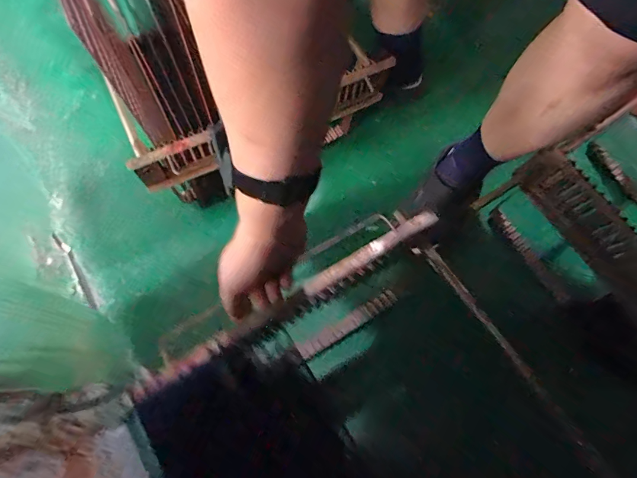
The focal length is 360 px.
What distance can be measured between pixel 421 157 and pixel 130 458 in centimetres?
62.8

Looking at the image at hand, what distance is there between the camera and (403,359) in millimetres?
546

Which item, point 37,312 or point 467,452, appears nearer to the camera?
point 467,452

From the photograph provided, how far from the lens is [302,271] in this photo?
16.67 inches

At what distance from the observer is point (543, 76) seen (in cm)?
39.9

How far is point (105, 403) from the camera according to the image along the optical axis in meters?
0.48

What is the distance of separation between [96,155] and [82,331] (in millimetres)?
342

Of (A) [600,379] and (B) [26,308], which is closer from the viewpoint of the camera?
(A) [600,379]

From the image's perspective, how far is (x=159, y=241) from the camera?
0.64 metres

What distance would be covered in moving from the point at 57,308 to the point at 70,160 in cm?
28.9

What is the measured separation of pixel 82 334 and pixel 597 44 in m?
0.74

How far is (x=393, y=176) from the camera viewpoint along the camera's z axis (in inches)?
25.73

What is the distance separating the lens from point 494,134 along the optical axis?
1.712 feet

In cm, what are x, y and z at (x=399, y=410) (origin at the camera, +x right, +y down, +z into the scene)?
(11.1, 23.8, 50.5)

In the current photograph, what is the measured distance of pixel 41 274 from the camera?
0.58 meters

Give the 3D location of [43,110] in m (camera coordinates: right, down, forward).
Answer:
(-0.551, -0.257, 0.683)

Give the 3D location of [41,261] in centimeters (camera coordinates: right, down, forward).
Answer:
(-48.3, 4.0, 59.5)

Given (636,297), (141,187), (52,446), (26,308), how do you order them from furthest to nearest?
(141,187), (26,308), (636,297), (52,446)

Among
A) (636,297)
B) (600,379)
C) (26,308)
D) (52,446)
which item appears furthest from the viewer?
(26,308)

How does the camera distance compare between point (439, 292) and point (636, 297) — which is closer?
point (636, 297)

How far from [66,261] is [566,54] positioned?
751mm

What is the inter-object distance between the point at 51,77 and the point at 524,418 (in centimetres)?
101.2

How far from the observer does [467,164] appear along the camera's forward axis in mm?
603
